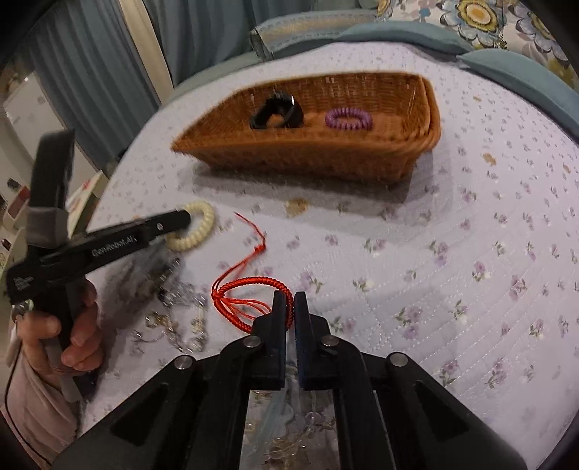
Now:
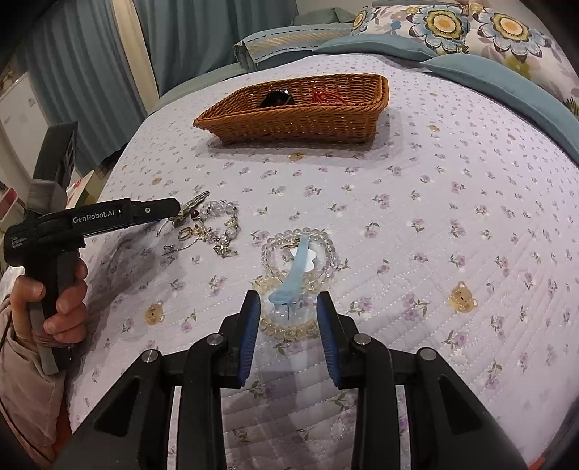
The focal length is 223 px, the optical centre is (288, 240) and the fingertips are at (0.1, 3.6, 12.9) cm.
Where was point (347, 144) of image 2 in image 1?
[372, 188]
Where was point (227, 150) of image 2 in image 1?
[213, 182]
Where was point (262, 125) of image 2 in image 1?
[252, 154]
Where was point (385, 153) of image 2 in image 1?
[426, 211]
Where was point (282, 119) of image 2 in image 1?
[278, 151]
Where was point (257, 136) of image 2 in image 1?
[249, 164]
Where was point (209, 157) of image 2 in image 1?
[190, 193]
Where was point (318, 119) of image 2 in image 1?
[330, 155]
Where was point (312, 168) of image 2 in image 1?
[315, 235]
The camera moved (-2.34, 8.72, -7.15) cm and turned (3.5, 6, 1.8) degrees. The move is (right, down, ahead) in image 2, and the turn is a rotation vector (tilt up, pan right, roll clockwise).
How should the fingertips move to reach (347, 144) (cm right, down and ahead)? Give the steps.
Match in image 1: (372, 188)
Lens distortion: too large to triangulate
Depth by eye ≈ 26.2 cm
Right of the camera ≈ 7.6 cm
Down from the camera ≈ -12.4 cm
Offset = (right, down, depth) - fingertips = (7.6, -12.4, 26.2) - (0.1, 3.6, 12.9) = (7.5, -16.0, 13.3) cm
Between the fingers? no
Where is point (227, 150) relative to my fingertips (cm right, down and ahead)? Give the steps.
Match in image 1: (213, 182)
Lens distortion: too large to triangulate
Depth by eye ≈ 31.0 cm
Right of the camera ≈ -9.3 cm
Down from the camera ≈ -13.7 cm
Offset = (right, down, depth) - fingertips = (-9.3, -13.7, 31.0) - (0.1, 3.6, 12.9) = (-9.4, -17.3, 18.1) cm
Between the fingers? no
